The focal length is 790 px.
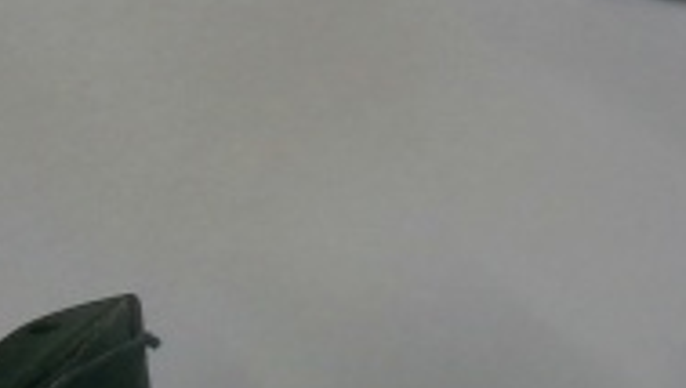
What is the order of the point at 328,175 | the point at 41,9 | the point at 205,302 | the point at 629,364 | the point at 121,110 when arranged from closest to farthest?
the point at 629,364
the point at 205,302
the point at 328,175
the point at 121,110
the point at 41,9

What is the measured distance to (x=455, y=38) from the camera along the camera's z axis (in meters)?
0.24

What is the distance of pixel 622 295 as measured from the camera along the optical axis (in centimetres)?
16.7

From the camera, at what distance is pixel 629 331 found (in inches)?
6.30

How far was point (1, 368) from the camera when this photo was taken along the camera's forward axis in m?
0.07

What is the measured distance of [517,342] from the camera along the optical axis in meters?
0.16

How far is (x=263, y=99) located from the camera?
225 millimetres

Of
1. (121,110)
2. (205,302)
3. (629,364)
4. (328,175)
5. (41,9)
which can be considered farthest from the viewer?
(41,9)

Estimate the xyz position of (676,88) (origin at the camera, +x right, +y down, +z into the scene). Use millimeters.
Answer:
(96, -30, 219)

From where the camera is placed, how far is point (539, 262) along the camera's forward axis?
176 mm

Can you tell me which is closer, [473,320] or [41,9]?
[473,320]

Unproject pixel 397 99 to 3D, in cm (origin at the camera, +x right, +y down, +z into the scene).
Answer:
(1.6, -2.6, 22.2)

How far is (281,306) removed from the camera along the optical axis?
172 millimetres

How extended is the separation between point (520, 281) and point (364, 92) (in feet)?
0.26

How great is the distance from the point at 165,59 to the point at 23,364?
0.18 metres

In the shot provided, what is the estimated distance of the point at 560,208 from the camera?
0.19 m

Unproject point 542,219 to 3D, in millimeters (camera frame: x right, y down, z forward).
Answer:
(48, 6, 186)

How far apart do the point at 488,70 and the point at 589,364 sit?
10.3 cm

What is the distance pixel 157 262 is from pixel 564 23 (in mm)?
143

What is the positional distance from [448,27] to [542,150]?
6.2cm

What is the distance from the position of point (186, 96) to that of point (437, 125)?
0.07 meters

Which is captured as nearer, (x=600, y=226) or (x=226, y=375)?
(x=226, y=375)

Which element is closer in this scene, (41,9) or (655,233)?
(655,233)
